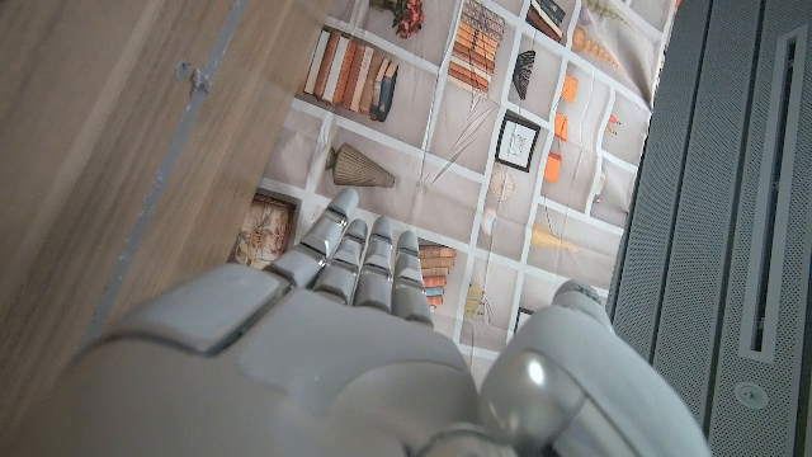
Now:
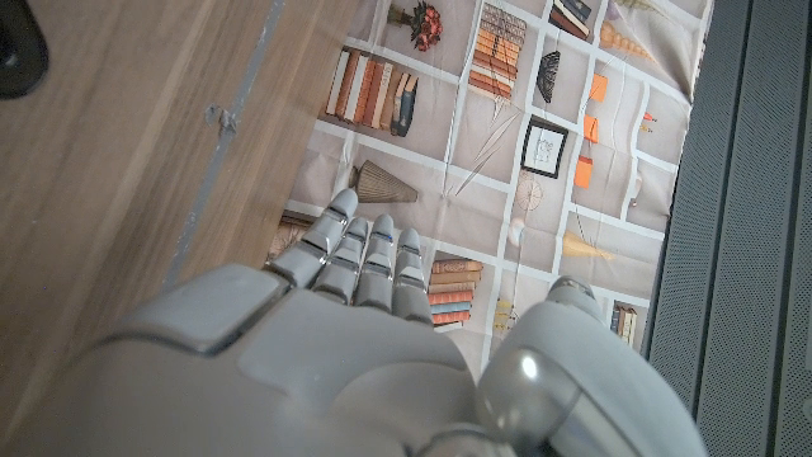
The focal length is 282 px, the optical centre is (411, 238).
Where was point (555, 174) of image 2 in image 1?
[526, 168]
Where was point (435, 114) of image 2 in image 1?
[415, 102]
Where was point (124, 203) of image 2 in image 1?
[86, 149]
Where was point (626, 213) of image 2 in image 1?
[590, 209]
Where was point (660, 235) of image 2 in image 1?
[619, 230]
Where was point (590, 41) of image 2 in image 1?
[563, 43]
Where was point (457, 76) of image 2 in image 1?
[437, 66]
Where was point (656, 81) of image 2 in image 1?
[621, 87]
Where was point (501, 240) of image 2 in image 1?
[474, 228]
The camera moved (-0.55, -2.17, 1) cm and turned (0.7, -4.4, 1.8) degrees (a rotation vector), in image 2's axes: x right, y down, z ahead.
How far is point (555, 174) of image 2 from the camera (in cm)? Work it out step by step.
Same point in image 1: (526, 168)
Lens distortion: small
Corrected for the turn = (526, 168) rotated by (-0.7, 4.4, -1.8) degrees = (549, 165)
Shift in y = 165 - 174 = -9 px, too small to triangulate
Estimated depth ≈ 64.6 cm
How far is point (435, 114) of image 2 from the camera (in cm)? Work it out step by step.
Same point in image 1: (415, 102)
Lens distortion: small, but non-square pixels can throw off triangulation
Estimated depth ≈ 58.9 cm
